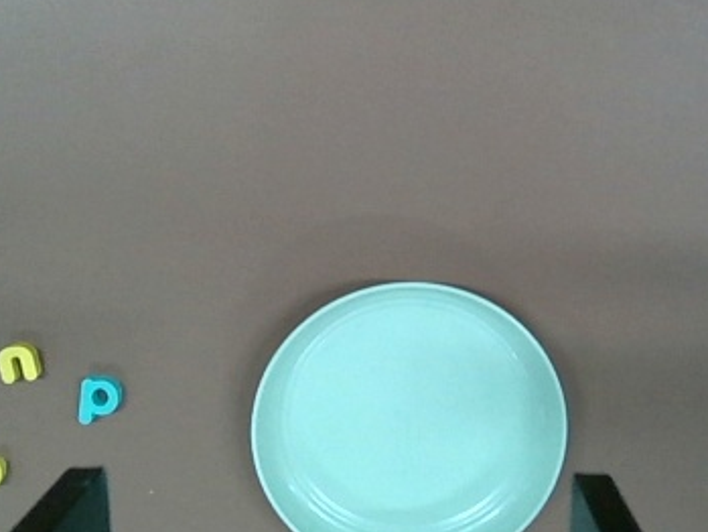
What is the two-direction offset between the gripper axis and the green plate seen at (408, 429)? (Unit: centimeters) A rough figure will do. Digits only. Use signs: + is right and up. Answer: [+2, -13]
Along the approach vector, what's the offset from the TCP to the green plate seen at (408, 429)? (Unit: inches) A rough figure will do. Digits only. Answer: 13
